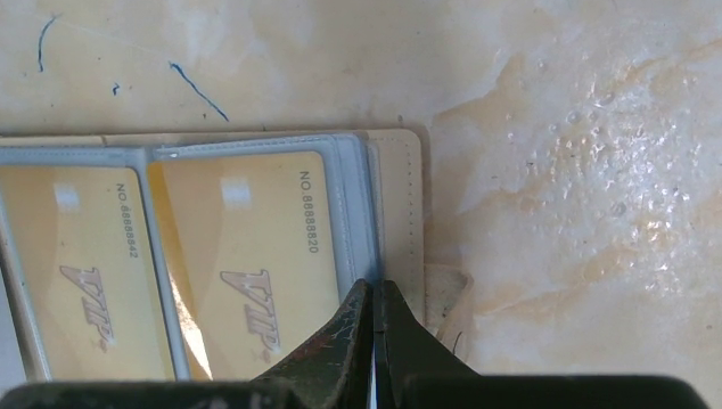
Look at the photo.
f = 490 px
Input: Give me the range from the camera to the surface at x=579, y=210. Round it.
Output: Somewhere near 13 centimeters.
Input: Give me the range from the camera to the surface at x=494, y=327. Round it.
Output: Somewhere near 15 centimeters.
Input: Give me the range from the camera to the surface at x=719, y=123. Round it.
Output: Somewhere near 12 centimeters.
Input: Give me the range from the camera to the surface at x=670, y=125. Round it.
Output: Somewhere near 12 centimeters.
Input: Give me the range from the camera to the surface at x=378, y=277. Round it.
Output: Somewhere near 15 centimeters.
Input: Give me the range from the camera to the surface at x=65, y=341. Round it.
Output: Somewhere near 18 centimeters.
